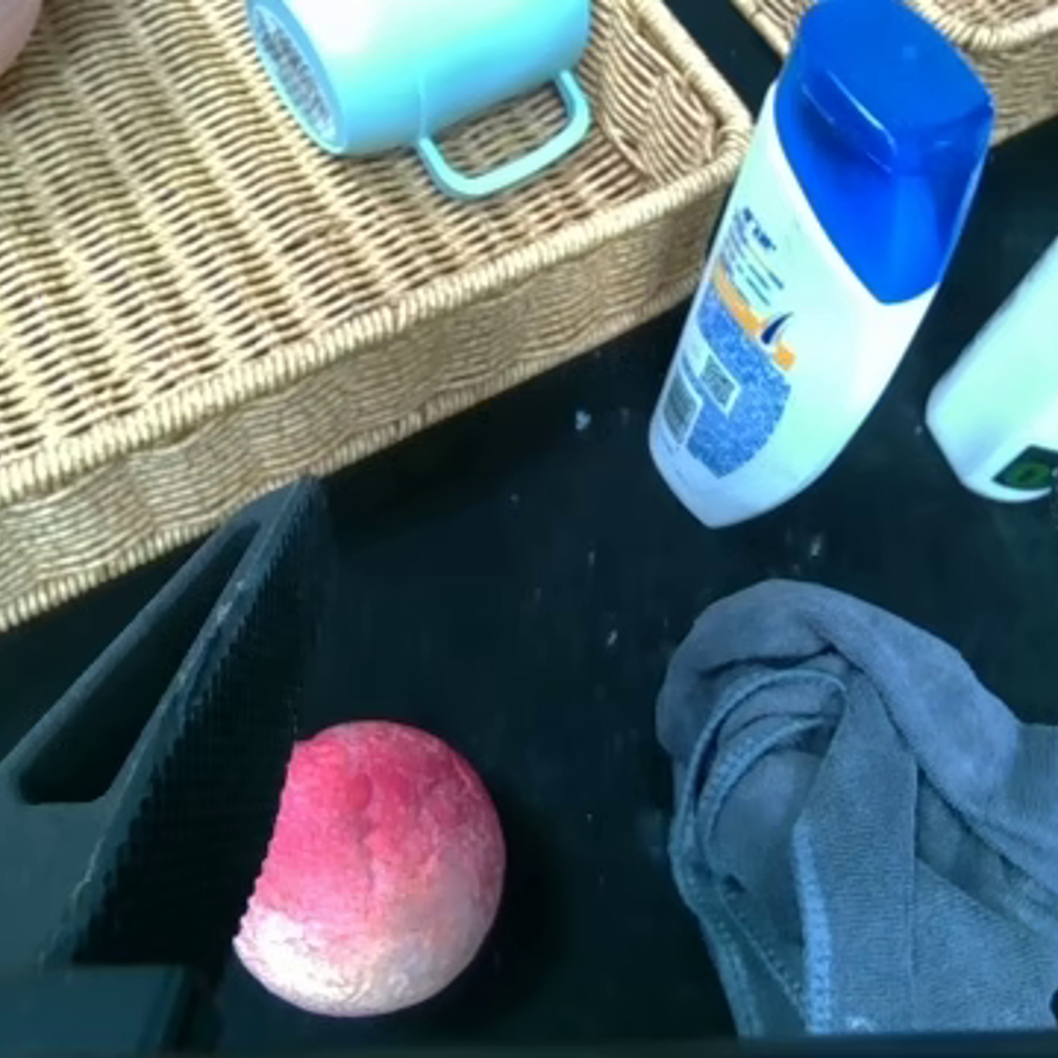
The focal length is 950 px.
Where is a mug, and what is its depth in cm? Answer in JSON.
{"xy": [386, 69], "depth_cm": 30.3}
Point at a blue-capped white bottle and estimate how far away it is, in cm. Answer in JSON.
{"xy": [850, 201], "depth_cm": 19.3}
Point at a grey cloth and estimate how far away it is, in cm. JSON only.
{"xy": [883, 827], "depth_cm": 22.2}
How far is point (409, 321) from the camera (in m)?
0.26
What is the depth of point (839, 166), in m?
0.19
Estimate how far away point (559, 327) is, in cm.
31.5
